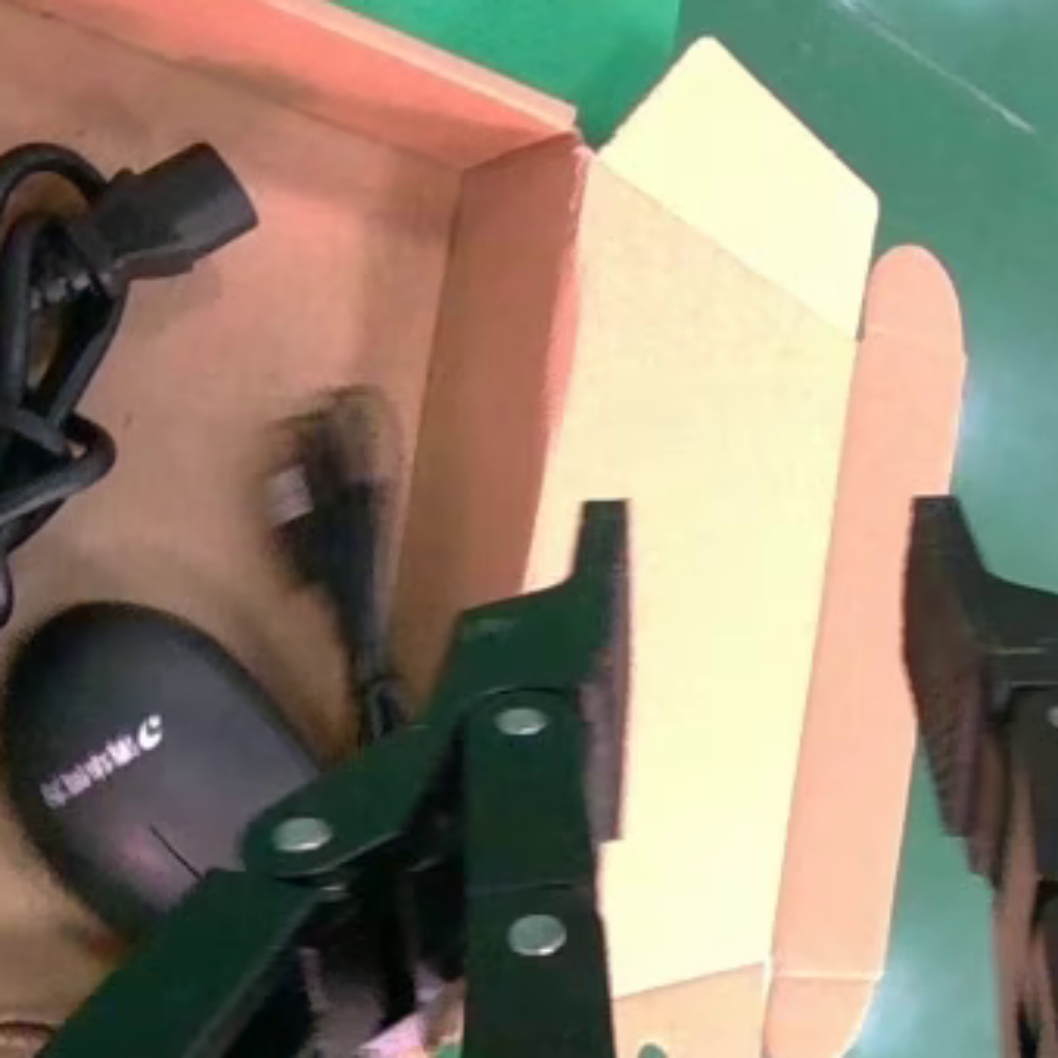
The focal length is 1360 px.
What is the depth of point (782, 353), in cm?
47.2
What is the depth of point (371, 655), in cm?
36.6
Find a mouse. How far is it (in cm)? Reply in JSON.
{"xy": [150, 748], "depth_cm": 31.7}
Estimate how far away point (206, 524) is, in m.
0.341
